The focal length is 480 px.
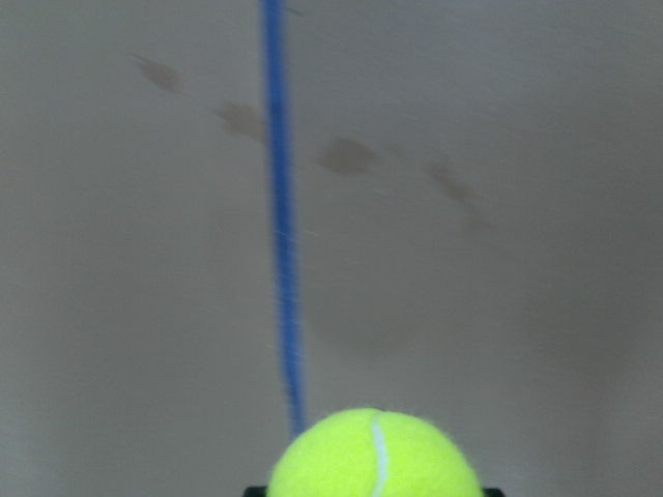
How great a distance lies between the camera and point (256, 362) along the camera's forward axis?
0.820 feet

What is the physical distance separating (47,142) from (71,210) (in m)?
0.039

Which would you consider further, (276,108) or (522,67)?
(276,108)

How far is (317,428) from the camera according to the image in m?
0.152

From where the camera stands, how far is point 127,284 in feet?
0.855

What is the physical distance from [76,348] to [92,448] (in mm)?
62

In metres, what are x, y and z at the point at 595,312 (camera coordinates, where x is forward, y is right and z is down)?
(0.212, 0.117, 0.029)

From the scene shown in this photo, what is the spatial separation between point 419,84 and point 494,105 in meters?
0.034

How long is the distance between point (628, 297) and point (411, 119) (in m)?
0.123

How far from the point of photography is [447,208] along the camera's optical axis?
220 millimetres

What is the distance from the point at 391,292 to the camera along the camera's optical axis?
9.06 inches

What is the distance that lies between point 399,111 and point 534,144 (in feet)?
0.199

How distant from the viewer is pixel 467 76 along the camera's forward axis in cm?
21.0

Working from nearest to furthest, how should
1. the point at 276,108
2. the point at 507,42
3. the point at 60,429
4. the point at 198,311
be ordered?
the point at 507,42 → the point at 276,108 → the point at 198,311 → the point at 60,429

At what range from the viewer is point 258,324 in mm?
247

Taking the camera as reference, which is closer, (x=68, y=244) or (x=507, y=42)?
(x=507, y=42)

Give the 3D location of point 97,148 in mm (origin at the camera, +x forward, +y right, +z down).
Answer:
(253, -124, -52)

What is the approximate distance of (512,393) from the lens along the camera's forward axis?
22.4 cm

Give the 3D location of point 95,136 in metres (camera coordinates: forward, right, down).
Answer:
(0.252, -0.125, -0.059)

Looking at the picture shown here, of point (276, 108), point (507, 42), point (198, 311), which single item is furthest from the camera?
point (198, 311)

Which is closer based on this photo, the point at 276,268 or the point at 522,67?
the point at 522,67

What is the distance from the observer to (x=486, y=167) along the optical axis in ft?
0.701
